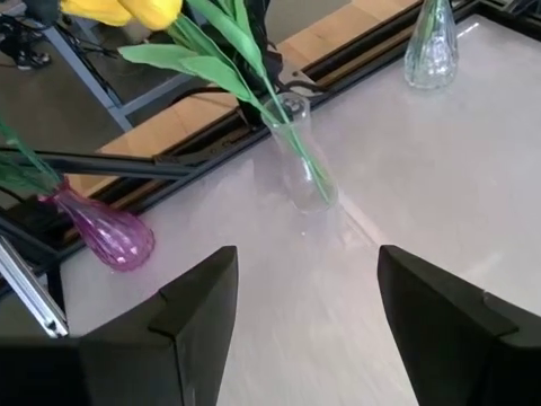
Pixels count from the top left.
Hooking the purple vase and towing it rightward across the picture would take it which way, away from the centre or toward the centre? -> toward the centre
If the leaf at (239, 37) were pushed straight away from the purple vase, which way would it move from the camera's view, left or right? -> right
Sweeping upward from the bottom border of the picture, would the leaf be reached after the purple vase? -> yes
